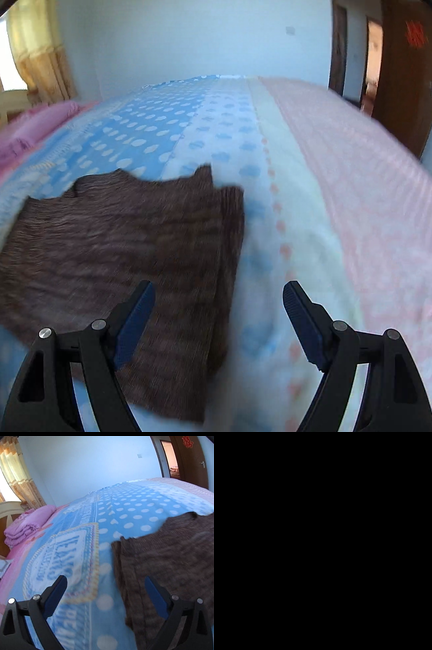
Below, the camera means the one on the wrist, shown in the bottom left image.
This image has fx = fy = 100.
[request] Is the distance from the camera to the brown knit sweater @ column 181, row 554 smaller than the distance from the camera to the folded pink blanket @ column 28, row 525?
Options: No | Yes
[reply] Yes
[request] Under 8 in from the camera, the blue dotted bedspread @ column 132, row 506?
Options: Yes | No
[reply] No
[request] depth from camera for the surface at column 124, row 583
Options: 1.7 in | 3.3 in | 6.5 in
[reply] 6.5 in
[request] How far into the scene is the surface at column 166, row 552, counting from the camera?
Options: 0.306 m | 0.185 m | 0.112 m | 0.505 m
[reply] 0.185 m
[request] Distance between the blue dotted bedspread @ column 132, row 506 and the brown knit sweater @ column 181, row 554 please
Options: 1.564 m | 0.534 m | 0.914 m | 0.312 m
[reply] 0.312 m
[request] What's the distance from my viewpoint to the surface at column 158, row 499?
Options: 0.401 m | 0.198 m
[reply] 0.401 m
